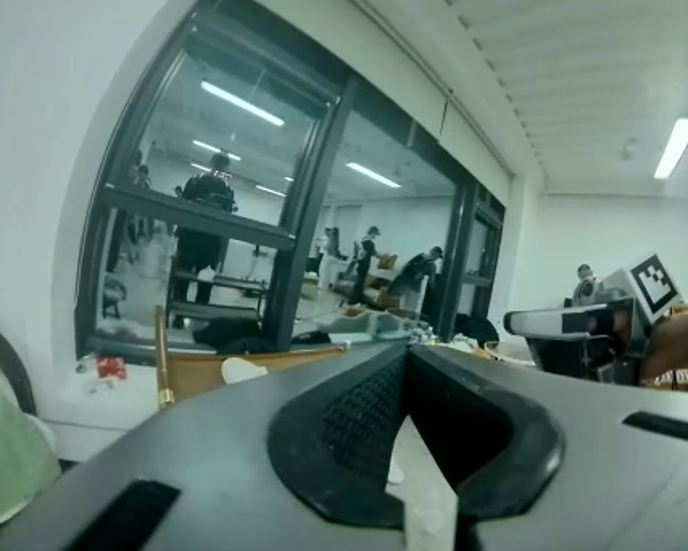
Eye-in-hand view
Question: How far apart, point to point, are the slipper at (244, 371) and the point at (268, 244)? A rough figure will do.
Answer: Estimated: 63 centimetres.

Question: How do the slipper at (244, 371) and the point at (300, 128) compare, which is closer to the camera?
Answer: It looks like the slipper at (244, 371) is nearer.

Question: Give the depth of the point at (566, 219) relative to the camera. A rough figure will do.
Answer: That's 255 centimetres.

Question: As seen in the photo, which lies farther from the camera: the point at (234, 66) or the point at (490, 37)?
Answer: The point at (490, 37) lies farther out.

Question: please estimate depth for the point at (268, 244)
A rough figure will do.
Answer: Around 116 centimetres.

